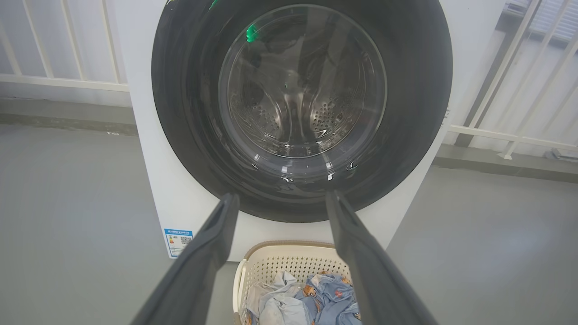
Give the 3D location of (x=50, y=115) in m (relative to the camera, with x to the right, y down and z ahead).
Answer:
(-1.199, -0.207, 1.074)

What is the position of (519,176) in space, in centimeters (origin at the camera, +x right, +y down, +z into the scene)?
(140.1, 12.2, 127.5)

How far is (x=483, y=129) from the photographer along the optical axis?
1233mm

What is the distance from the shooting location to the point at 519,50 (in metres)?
0.975

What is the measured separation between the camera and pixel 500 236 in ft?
2.709

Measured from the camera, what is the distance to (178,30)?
0.298 meters

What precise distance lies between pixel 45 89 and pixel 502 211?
235.6 cm

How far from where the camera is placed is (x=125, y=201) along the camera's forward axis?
0.768 meters

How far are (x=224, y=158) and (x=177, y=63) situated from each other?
0.172 m

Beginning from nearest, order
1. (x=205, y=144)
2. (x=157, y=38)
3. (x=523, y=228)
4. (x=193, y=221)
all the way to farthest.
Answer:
(x=157, y=38)
(x=205, y=144)
(x=193, y=221)
(x=523, y=228)

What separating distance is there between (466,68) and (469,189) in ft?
3.389

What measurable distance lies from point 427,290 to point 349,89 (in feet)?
1.973

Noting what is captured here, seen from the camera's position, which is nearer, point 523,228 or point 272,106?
point 272,106

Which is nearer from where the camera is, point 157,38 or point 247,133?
point 157,38

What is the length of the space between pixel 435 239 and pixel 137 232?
986 mm

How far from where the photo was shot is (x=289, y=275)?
54.8cm

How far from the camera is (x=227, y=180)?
1.385 ft

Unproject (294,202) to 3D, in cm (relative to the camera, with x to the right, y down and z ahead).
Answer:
(1.4, 9.5, 45.5)

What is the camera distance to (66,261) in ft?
1.798

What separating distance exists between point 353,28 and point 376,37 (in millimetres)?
37

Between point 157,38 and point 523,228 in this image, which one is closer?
point 157,38

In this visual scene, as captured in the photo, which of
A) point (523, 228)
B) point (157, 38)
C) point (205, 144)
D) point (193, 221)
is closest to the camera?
point (157, 38)

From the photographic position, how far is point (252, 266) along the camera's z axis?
1.650 ft
